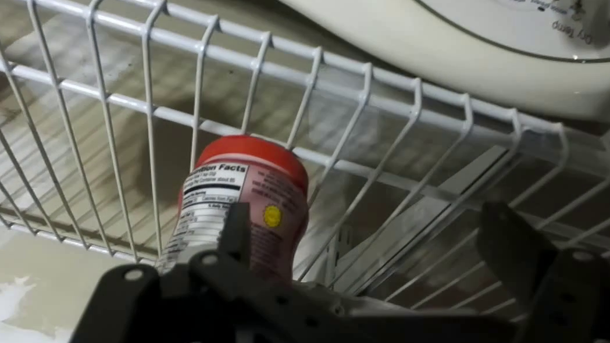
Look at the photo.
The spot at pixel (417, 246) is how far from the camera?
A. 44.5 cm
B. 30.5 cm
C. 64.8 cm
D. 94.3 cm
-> B
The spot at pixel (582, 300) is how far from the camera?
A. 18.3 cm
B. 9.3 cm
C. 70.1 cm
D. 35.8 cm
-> B
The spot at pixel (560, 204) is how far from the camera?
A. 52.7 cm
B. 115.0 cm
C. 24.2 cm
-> C
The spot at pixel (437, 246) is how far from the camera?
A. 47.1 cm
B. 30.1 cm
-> B
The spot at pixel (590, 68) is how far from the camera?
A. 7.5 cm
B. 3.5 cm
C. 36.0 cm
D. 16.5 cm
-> C
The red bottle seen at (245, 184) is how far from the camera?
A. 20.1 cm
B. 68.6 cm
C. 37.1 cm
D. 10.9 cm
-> A
